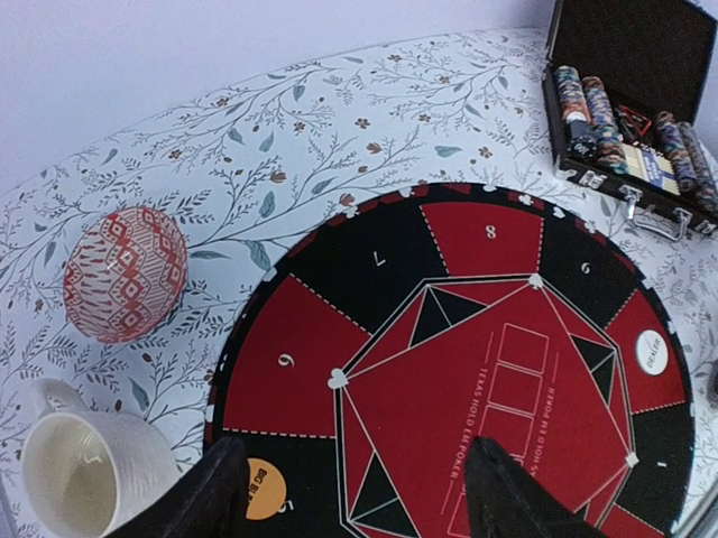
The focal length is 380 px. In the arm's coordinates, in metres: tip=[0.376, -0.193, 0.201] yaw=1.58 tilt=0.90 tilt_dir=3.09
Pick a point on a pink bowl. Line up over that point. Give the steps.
Pink bowl: at (126, 274)
Spot straight below the gripper: (340, 445)
Error right in the picture ≈ -0.197 m
Error up in the picture ≈ 0.132 m
Picture right, in the arm's axes = (cos(yaw), sin(yaw)) = (cos(1.58), sin(1.58)) = (-0.009, 1.000)
Picture up, in the arm's axes = (-sin(yaw), cos(yaw)) = (-1.000, -0.009)
Move = error right × picture right + error up × picture up = -0.197 × (-0.009, 1.000) + 0.132 × (-1.000, -0.009) = (-0.130, -0.198) m
New position = tip + move = (0.376, -0.193) + (-0.130, -0.198) = (0.246, -0.391) m
Length of the move = √((-0.130)² + (-0.198)²) = 0.237 m
Already lined up (within 0.02 m)? 0.237 ≥ 0.02, so no
